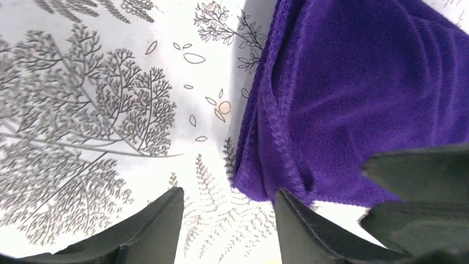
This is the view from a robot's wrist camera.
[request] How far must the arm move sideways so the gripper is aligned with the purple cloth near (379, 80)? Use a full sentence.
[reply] For the fingers to line up with the purple cloth near (379, 80), the hand should shift 9.8 cm right.
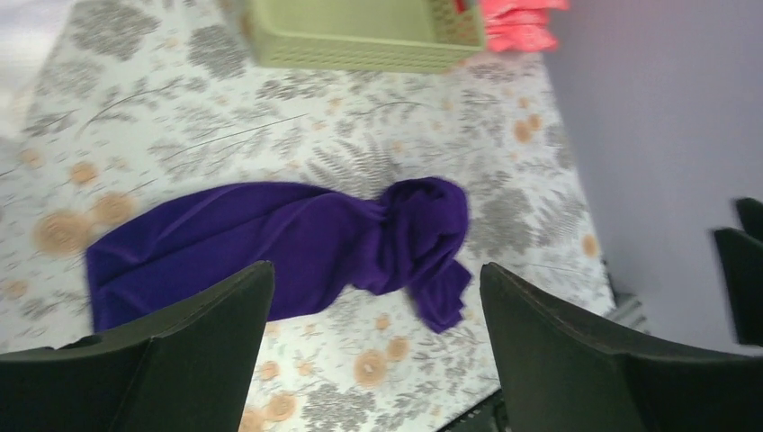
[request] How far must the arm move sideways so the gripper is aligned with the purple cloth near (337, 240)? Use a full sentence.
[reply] For the fingers to line up with the purple cloth near (337, 240), the hand should shift 4.9 cm left.
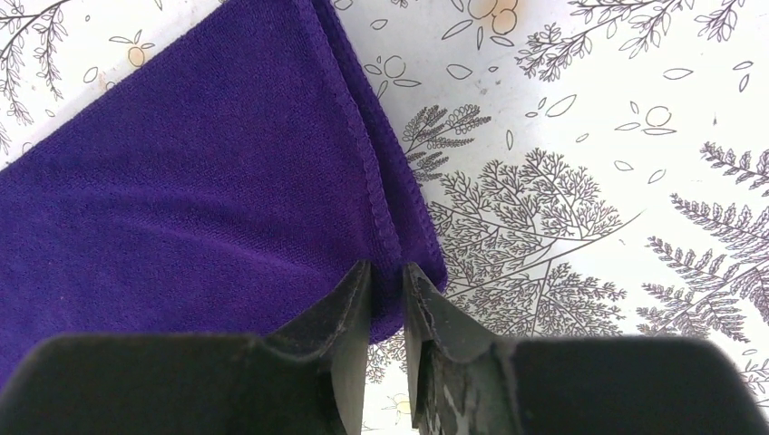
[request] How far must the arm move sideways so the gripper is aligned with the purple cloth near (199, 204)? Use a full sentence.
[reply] For the fingers to line up with the purple cloth near (199, 204), the hand should shift 8.9 cm left.
